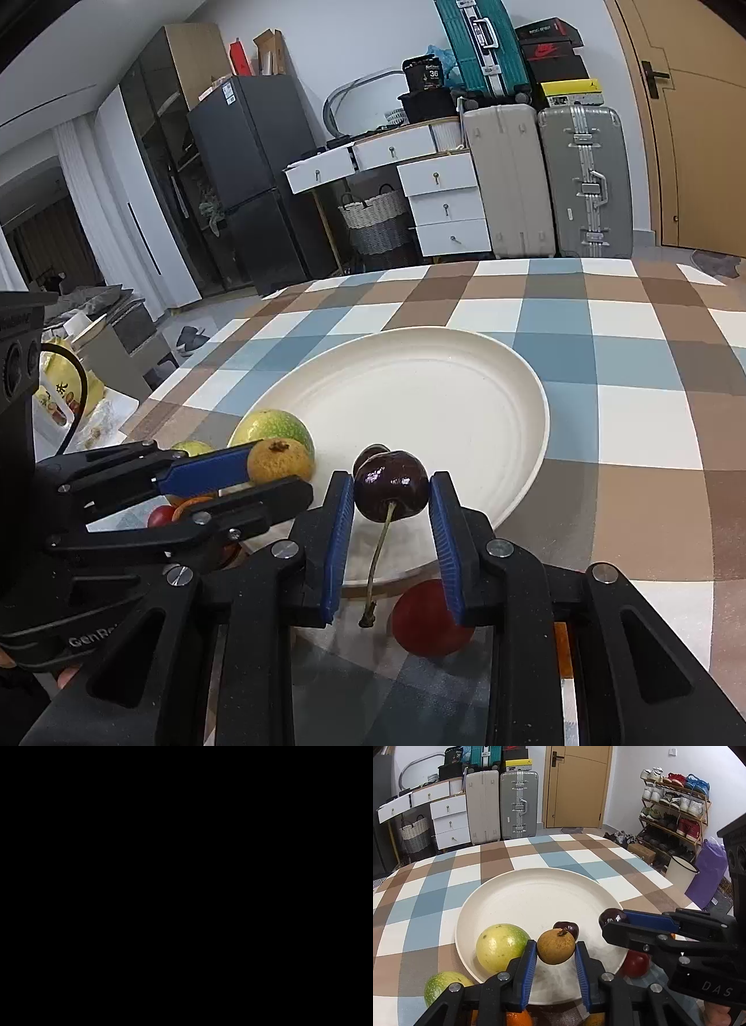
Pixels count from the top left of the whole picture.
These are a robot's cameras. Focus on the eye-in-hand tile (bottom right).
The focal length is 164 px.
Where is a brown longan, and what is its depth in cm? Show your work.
Position in the image: (556, 946)
Edges: (536, 946), (575, 946)
Size in the image = 575 − 536 = 39 px
Actual size ≈ 2.8 cm
Depth = focal length × actual size / size in the image = 164 × 2.8 / 39 = 11.8 cm
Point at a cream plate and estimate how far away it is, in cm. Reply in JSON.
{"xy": [533, 896], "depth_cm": 23.3}
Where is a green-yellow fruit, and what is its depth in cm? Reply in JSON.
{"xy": [500, 947], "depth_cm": 11.9}
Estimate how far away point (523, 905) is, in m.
0.22
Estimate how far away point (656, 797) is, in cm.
101.5
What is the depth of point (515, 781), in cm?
109.3
